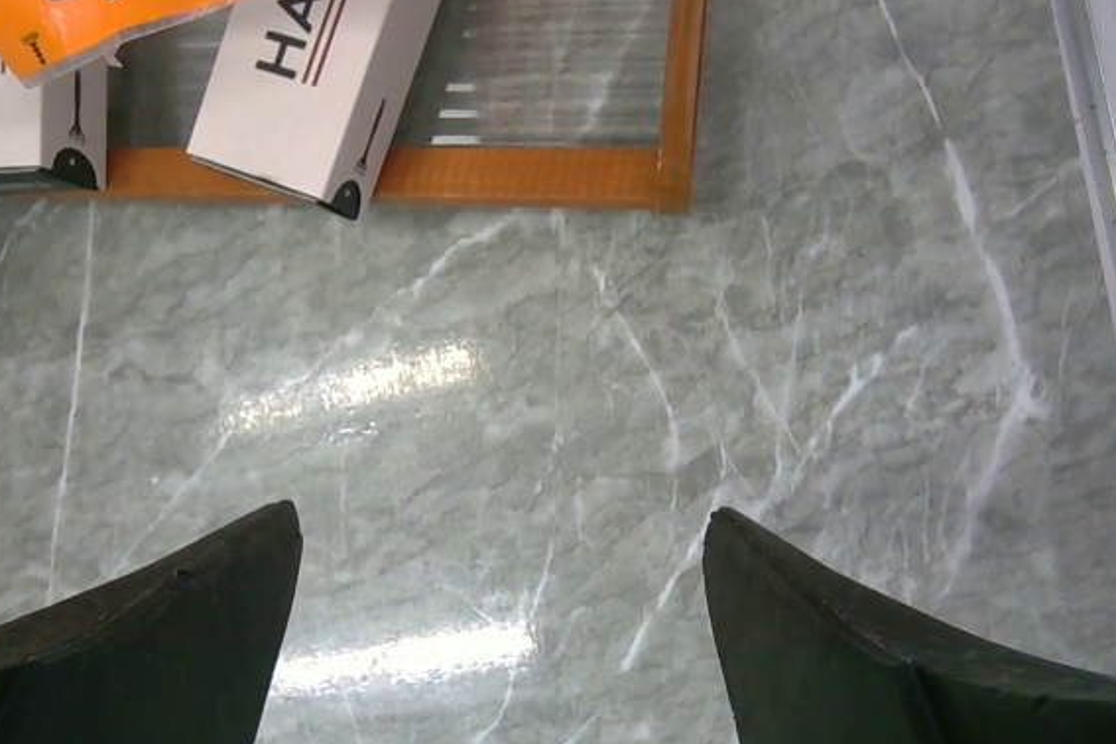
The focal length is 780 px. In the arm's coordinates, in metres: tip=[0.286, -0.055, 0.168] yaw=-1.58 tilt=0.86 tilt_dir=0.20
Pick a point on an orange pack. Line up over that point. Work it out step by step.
Orange pack: pixel (50, 14)
Going straight down, the gripper lands at: (610, 460)
Offset right in the picture ≈ -0.071 m
Offset up in the picture ≈ 0.090 m
Picture right, in the arm's axes = (cos(yaw), sin(yaw)) = (cos(-1.58), sin(-1.58)) = (-0.009, -1.000)
Picture up, in the arm's axes = (-sin(yaw), cos(yaw)) = (1.000, -0.009)
Move = offset right × picture right + offset up × picture up = -0.071 × (-0.009, -1.000) + 0.090 × (1.000, -0.009) = (0.091, 0.070) m
Target = tip + move = (0.286, -0.055) + (0.091, 0.070) = (0.377, 0.015) m
Length of the move = √(0.091² + 0.070²) = 0.115 m
Lined up before moving (within 0.02 m)? 0.115 ≥ 0.02, so no
